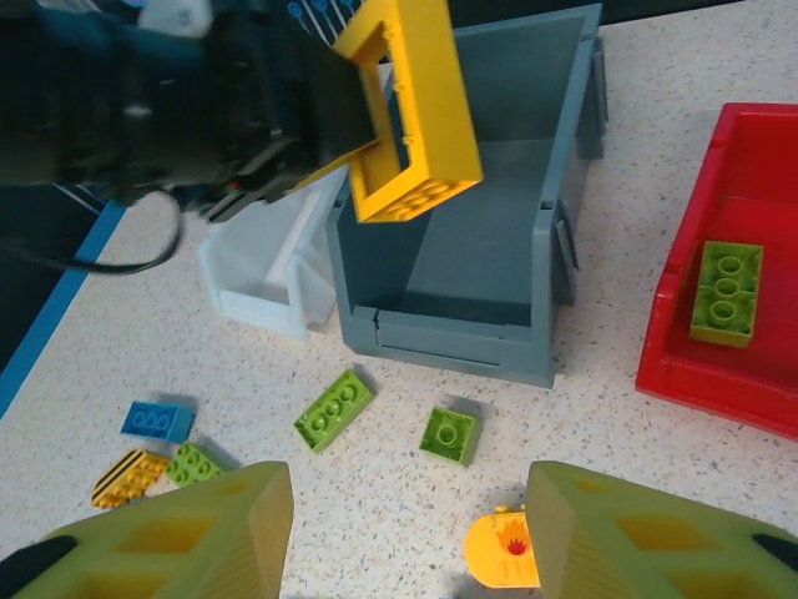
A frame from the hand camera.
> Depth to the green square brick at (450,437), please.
roughly 13.2 inches
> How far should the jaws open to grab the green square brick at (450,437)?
roughly 1.4 inches
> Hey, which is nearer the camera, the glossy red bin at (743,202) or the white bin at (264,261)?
the glossy red bin
